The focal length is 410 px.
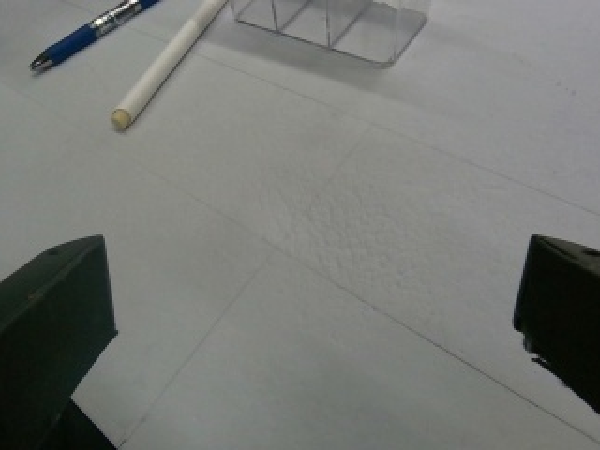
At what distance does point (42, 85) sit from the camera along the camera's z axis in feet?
0.934

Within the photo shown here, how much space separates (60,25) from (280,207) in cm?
26.6

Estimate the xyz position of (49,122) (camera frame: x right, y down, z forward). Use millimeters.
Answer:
(-169, -69, 263)

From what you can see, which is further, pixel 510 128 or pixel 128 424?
pixel 510 128

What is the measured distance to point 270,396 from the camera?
16.7 centimetres

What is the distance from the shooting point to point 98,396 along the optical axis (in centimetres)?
17.2

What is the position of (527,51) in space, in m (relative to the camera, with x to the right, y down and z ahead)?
(0.136, -0.104, 0.250)

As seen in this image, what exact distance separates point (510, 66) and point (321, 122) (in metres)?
0.116

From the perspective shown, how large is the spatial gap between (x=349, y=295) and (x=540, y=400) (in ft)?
0.266

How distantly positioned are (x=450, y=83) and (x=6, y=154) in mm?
282

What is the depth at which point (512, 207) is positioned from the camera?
20.0 centimetres

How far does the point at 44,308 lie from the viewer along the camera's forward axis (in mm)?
64

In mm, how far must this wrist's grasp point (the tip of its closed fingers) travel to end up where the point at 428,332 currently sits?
89

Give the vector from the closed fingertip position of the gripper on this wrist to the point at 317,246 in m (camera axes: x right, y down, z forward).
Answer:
(0.007, 0.004, 0.086)

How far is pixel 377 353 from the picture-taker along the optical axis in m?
0.172

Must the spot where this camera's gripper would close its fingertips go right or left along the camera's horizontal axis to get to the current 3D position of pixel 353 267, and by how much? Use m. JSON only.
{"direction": "right", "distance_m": 0.023}

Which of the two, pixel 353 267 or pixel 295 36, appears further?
pixel 295 36

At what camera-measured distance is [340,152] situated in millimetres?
226

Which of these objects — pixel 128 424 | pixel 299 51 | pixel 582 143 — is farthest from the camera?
pixel 299 51

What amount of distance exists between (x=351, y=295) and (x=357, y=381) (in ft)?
0.121

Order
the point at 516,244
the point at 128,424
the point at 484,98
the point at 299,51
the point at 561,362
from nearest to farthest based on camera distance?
the point at 561,362 → the point at 128,424 → the point at 516,244 → the point at 484,98 → the point at 299,51

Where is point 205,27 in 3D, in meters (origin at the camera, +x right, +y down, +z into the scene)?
(-0.070, -0.145, 0.294)

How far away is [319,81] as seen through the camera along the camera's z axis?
25.5 centimetres

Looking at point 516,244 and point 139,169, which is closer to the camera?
point 516,244

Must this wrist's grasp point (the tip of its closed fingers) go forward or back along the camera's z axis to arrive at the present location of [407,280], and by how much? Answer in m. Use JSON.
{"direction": "forward", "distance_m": 0.073}

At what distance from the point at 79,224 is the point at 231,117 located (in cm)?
10.8

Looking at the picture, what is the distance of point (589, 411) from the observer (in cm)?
15.5
